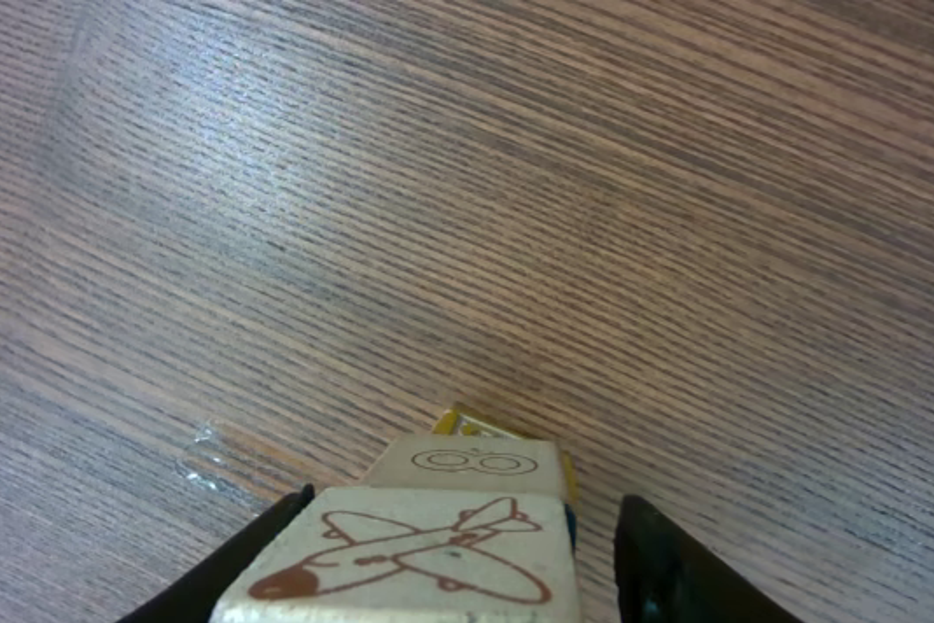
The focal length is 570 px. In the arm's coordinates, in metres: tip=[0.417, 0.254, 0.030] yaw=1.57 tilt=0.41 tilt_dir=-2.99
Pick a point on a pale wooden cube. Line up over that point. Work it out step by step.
Pale wooden cube: at (397, 559)
Going straight down, the gripper lands at: (476, 455)
Gap right in the image: about -0.004 m
Gap up in the image: about 0.010 m, ignoring height (the point only appears below the landing spot because of the viewpoint)
Image right, in the arm's axes = (cos(yaw), sin(yaw)) = (cos(1.57), sin(1.57)) = (0.001, 1.000)
Image up, in the arm's axes = (-sin(yaw), cos(yaw)) = (-1.000, 0.001)
Move = gap right * image right + gap up * image up = -0.004 * (0.001, 1.000) + 0.010 * (-1.000, 0.001) = (-0.010, -0.004) m
Goal = tip + move = (0.417, 0.254) + (-0.010, -0.004) = (0.407, 0.250) m
Length of the move = sqrt((-0.010)^2 + (-0.004)^2) = 0.011 m
Already lined up (within 0.02 m)? 0.011 < 0.02, so yes
